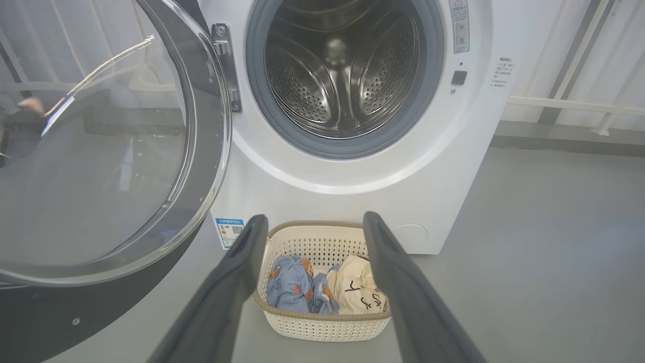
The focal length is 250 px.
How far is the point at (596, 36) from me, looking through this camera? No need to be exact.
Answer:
That's 104 centimeters.
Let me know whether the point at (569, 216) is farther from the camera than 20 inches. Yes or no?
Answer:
Yes
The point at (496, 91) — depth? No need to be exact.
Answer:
I'd say 42 centimeters.
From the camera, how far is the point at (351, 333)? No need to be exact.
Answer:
Its depth is about 45 centimeters.
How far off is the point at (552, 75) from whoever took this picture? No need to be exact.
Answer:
Close to 122 centimeters.
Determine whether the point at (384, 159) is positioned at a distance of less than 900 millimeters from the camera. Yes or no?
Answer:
Yes
